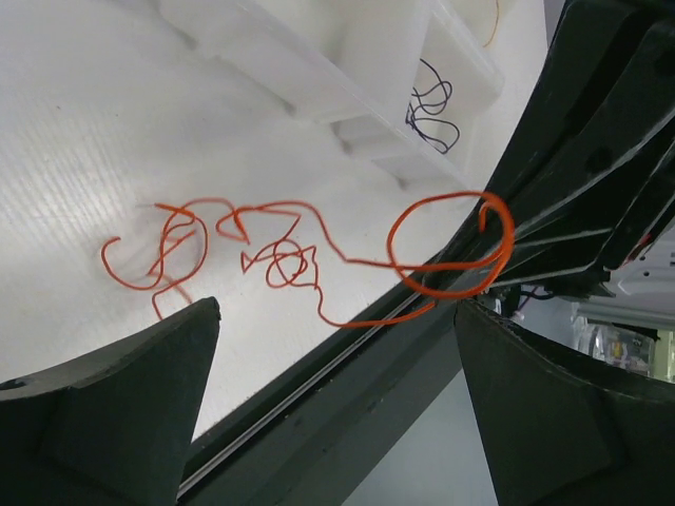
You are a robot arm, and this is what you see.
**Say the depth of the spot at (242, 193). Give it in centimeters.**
Approximately 31.4 centimeters

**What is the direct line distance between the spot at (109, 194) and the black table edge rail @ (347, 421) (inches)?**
Approximately 11.6 inches

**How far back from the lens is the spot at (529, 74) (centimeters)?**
Approximately 63.9 centimeters

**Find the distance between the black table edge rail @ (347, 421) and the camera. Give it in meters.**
Approximately 0.409 meters

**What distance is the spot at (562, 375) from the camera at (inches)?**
Approximately 3.1 inches

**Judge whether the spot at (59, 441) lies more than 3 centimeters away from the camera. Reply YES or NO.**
YES

